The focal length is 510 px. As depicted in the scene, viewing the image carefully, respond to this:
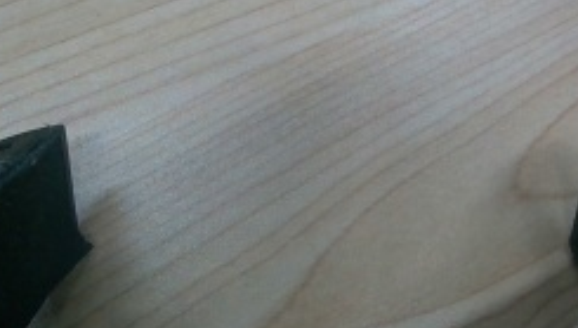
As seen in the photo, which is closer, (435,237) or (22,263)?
(22,263)

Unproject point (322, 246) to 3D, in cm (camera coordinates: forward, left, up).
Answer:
(9.7, -0.6, -1.5)

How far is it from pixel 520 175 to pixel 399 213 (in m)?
0.026

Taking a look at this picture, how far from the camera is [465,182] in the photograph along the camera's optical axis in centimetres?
10.2

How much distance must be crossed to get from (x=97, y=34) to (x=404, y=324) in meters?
0.088

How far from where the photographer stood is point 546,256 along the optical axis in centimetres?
9.7

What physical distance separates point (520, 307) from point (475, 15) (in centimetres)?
6.4

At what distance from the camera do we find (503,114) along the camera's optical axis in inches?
4.24

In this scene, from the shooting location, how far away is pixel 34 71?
0.358 feet

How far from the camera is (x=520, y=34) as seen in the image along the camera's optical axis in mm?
115

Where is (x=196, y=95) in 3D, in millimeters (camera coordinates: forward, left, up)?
(108, 20, 15)

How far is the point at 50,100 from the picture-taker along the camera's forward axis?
0.351ft

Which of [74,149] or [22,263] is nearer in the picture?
[22,263]

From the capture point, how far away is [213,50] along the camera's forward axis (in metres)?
0.112

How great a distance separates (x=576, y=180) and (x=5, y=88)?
0.120m

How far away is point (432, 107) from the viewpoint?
0.108m

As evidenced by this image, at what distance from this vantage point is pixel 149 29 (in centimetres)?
11.4

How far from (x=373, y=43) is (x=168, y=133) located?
0.049m

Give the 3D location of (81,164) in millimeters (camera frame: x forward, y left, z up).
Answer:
(102, 42, 0)
